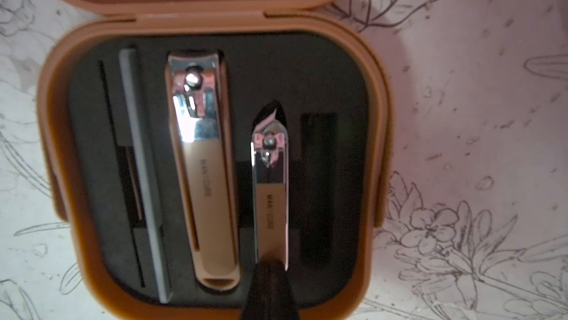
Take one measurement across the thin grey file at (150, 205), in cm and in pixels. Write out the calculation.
Actual span ≈ 8.8 cm
Opposite edges: (126, 48), (166, 302)
Span in the image = √((166 - 126)² + (302 - 48)²) = 257 px
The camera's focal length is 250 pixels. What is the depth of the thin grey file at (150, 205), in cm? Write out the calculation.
Depth = focal length × actual span / span in the image = 250 × 8.8 / 257 = 8.6 cm
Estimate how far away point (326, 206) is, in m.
0.095
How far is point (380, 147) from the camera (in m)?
0.082
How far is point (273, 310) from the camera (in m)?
0.071
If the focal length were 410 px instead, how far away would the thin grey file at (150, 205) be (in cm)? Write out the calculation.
Depth = focal length × actual span / span in the image = 410 × 8.8 / 257 = 14.0 cm
